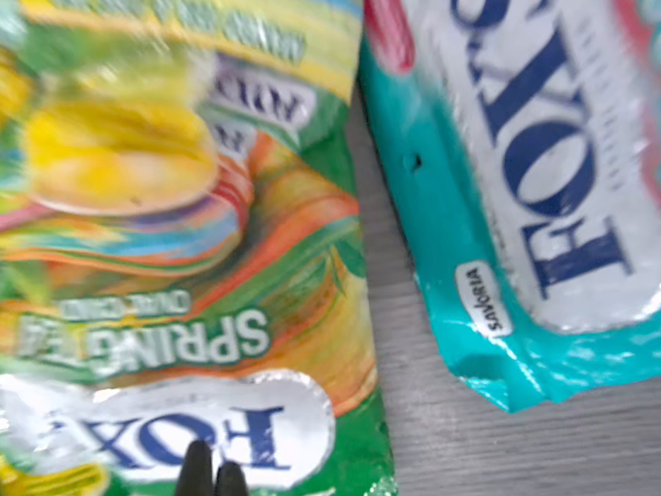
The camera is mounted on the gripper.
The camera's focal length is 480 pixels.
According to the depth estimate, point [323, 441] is 5 inches from the camera.
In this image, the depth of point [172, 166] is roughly 4 inches.
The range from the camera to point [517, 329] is 6 inches.
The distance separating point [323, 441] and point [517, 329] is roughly 2 inches.
